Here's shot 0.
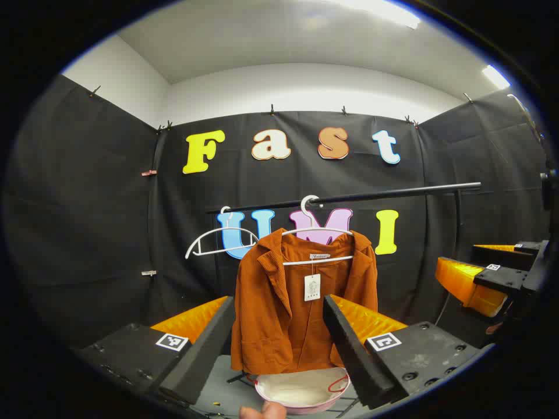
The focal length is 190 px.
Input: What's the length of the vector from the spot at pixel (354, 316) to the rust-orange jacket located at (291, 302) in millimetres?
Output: Approx. 447 mm
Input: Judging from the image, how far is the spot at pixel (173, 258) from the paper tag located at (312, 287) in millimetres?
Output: Approx. 949 mm
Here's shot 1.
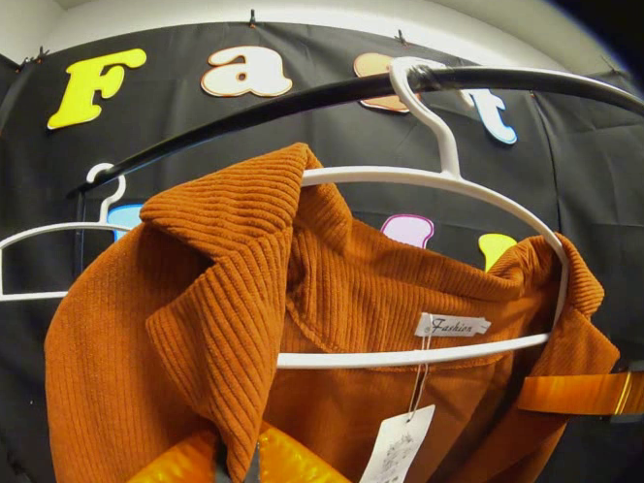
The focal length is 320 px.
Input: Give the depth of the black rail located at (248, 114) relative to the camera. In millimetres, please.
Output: Approx. 219 mm
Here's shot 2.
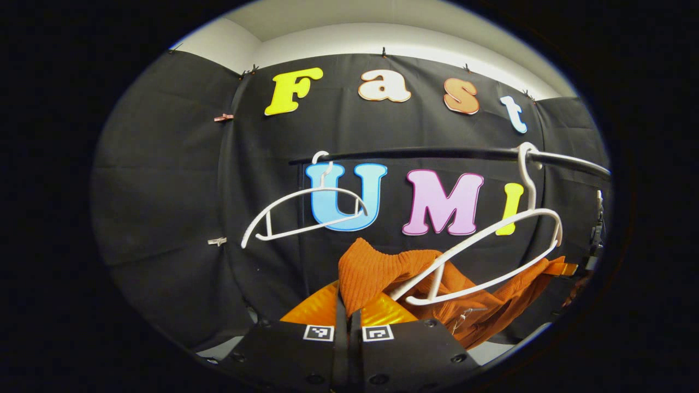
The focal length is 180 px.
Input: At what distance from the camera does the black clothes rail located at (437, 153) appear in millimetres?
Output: Approx. 218 mm
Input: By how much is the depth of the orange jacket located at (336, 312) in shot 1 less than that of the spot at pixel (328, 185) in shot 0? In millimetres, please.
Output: 906 mm
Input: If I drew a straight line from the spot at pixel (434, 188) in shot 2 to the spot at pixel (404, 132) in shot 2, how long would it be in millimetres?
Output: Approx. 297 mm
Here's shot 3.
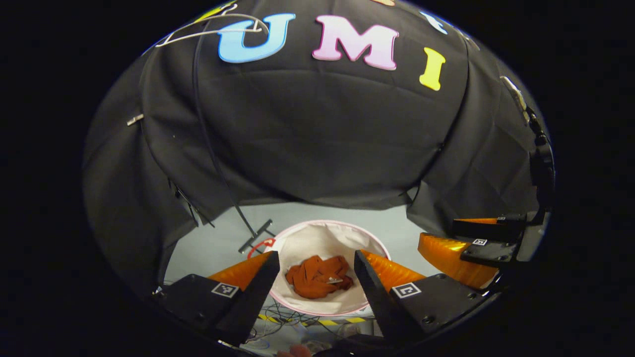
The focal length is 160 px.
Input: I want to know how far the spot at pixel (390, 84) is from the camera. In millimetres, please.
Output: Approx. 496 mm
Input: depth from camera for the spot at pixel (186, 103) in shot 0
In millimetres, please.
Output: Approx. 1196 mm
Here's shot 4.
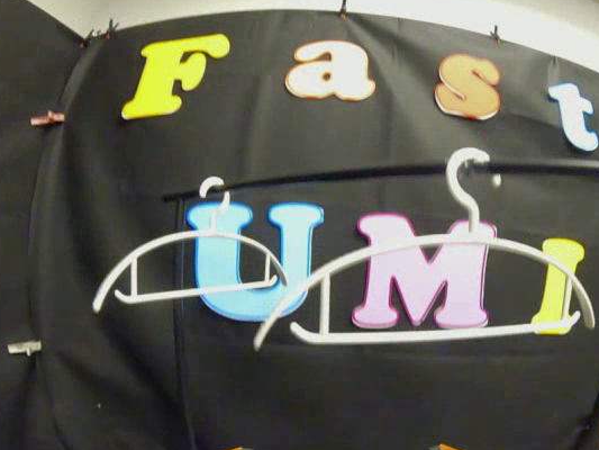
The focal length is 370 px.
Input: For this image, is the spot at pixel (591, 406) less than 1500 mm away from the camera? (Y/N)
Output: Y
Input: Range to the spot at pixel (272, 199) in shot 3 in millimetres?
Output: Approx. 1019 mm
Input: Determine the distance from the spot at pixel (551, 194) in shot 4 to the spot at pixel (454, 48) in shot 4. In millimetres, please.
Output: Approx. 587 mm
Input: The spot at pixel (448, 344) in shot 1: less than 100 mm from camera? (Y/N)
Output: N
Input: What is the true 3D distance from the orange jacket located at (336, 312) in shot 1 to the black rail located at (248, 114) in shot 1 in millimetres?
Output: Approx. 177 mm
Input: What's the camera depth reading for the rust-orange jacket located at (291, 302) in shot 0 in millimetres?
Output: Approx. 484 mm
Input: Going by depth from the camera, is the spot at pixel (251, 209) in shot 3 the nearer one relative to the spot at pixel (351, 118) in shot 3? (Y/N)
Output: N
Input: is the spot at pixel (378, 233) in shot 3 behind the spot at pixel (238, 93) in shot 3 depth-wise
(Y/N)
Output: Y
